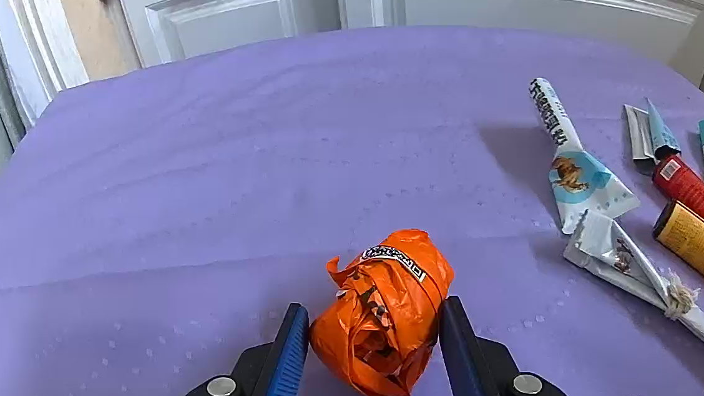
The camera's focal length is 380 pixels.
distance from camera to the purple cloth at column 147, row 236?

7.5 inches

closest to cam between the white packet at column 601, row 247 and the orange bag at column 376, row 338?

the orange bag

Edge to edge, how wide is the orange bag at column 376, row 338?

1.2 inches

